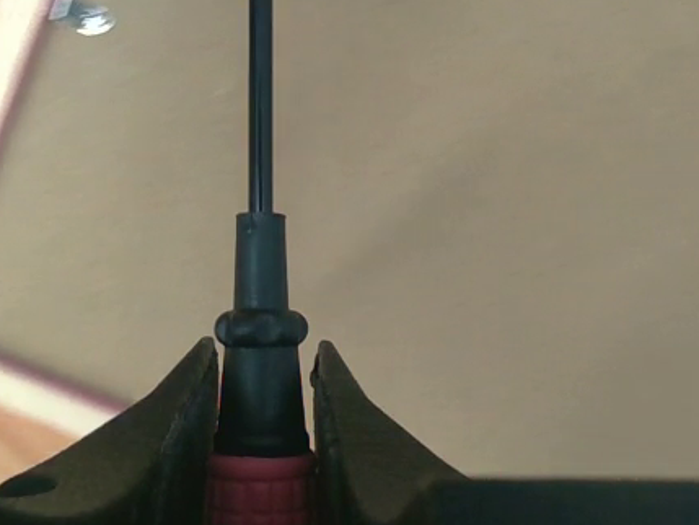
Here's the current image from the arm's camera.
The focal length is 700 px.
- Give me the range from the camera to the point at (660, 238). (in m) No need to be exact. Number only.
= 0.27
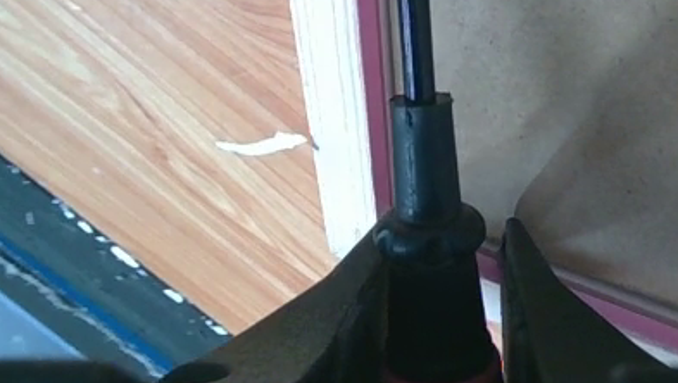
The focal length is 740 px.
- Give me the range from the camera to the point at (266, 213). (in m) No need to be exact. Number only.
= 0.22
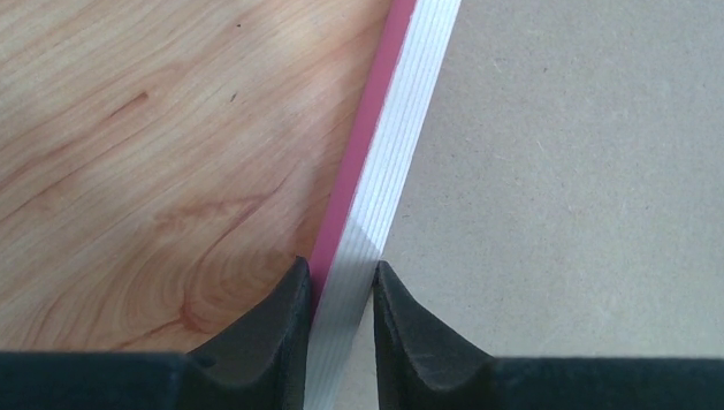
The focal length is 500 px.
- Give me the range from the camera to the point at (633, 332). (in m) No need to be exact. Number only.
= 0.21
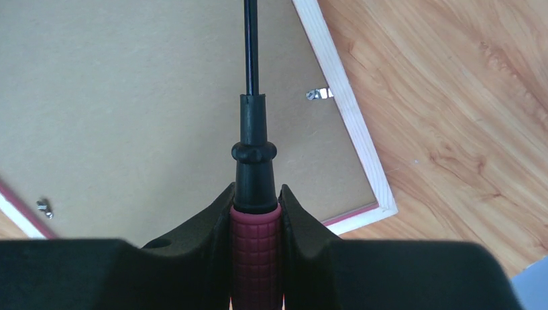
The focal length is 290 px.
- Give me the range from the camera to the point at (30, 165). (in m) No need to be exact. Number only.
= 0.26
